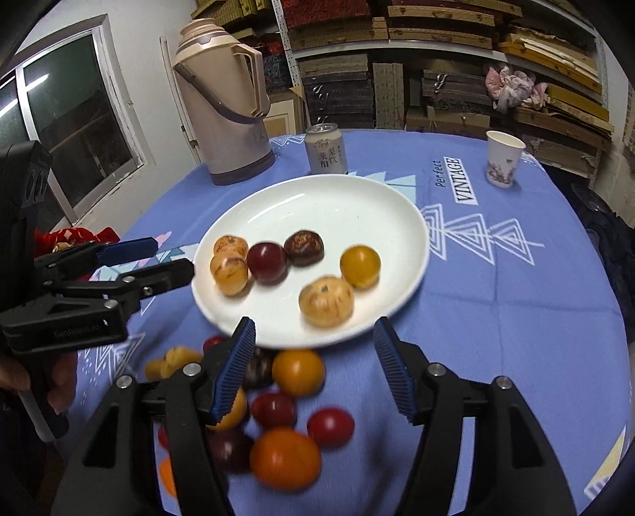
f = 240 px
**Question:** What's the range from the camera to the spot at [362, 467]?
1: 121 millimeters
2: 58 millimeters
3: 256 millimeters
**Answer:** 1

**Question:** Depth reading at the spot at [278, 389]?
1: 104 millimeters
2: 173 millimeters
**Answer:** 2

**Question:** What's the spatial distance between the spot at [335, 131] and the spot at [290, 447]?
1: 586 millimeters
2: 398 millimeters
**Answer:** 2

